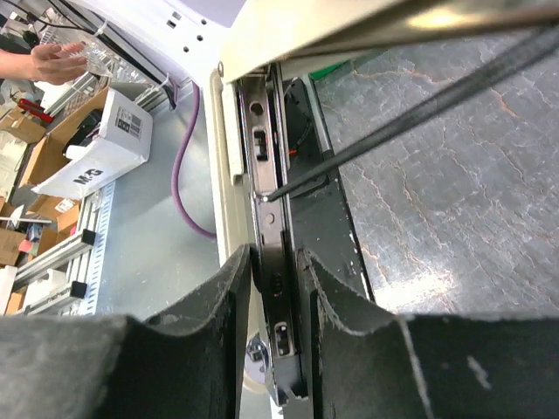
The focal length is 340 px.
how far away is the spot at pixel 272,323 from the camera in this shot
(in millimeters) Answer: 136 mm
how far away is the spot at pixel 166,141 from the camera in this shot
(in millimeters) Answer: 676 mm
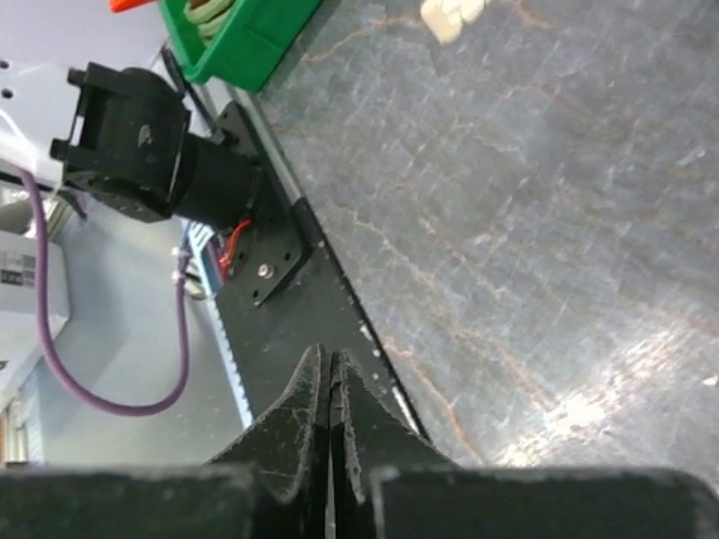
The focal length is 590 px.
how far away is the spot at pixel 352,105 from the camera in this shot
(in millimeters) Answer: 419 mm
how far away is the spot at pixel 451,391 from the camera in this shot
(in millimeters) Answer: 308 mm
